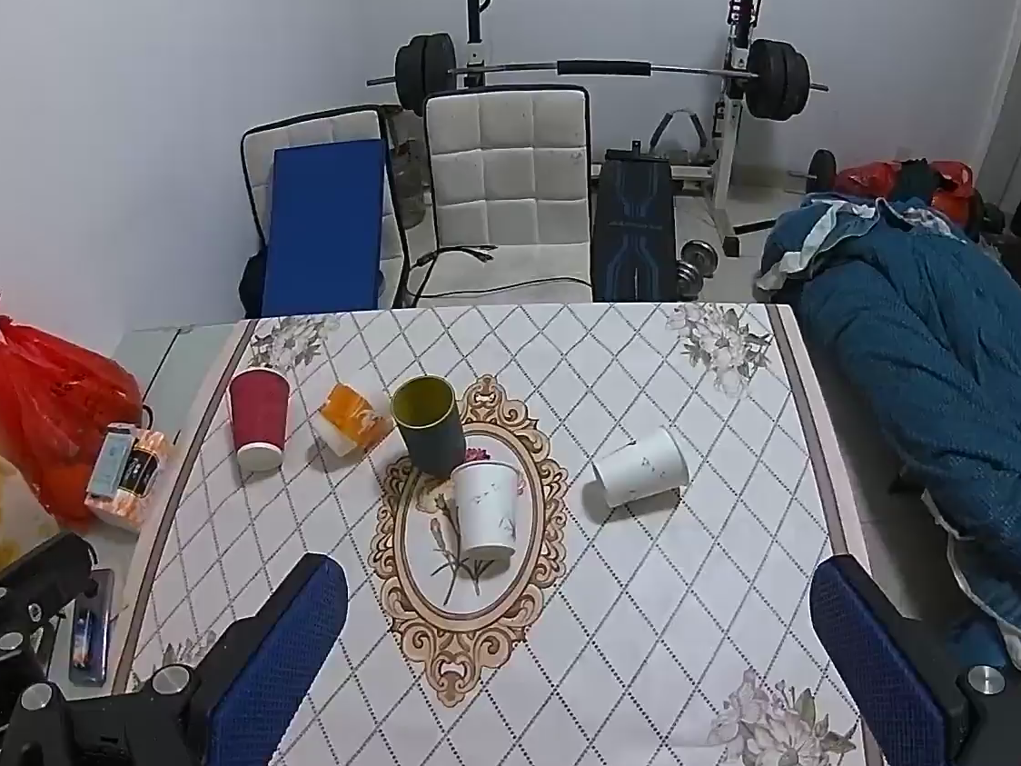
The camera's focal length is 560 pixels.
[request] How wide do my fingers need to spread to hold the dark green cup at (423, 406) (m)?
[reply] around 0.061 metres
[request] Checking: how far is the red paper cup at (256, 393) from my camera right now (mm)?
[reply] around 612 millimetres
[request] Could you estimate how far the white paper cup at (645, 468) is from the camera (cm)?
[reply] around 56.3 centimetres
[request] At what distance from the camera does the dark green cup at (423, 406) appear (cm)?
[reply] around 58.6 centimetres
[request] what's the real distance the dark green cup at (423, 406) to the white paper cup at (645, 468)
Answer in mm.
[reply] around 242 millimetres
